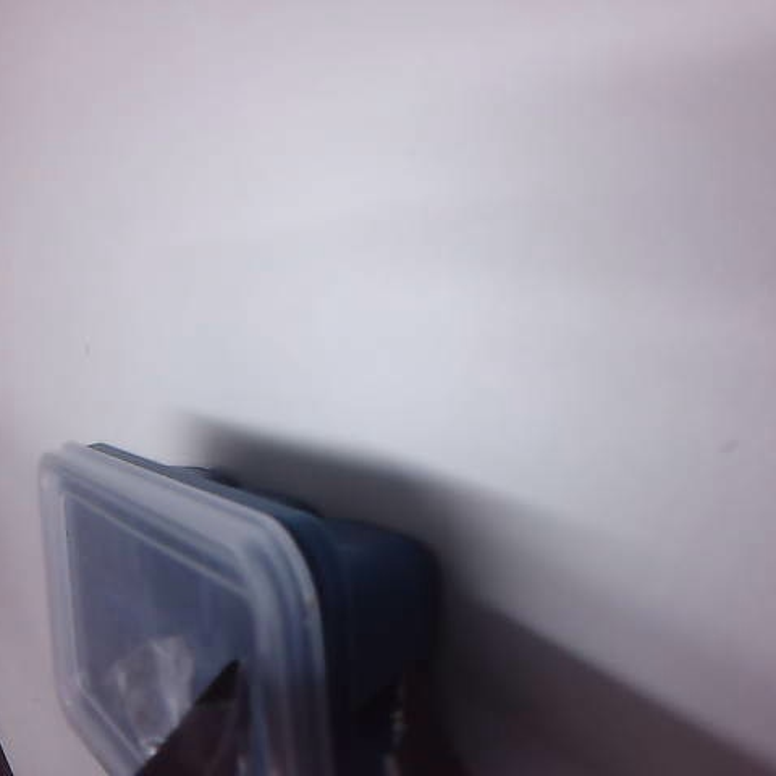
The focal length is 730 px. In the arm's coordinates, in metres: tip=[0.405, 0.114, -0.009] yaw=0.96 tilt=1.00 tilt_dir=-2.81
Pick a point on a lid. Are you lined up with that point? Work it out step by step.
Lid: pixel (185, 607)
Where the gripper would land, going straight down: (347, 663)
Error right in the image ≈ -0.042 m
Error up in the image ≈ -0.003 m
Image right, in the arm's axes = (cos(yaw), sin(yaw)) = (cos(0.96), sin(0.96)) = (0.574, 0.819)
Image up, in the arm's axes = (-sin(yaw), cos(yaw)) = (-0.819, 0.574)
Move = error right × image right + error up × image up = -0.042 × (0.574, 0.819) + (-0.003) × (-0.819, 0.574) = (-0.022, -0.036) m
Goal = tip + move = (0.405, 0.114) + (-0.022, -0.036) = (0.383, 0.078) m
Distance to move = √((-0.022)² + (-0.036)²) = 0.042 m
Lined up (within 0.02 m)? 0.042 ≥ 0.02, so no
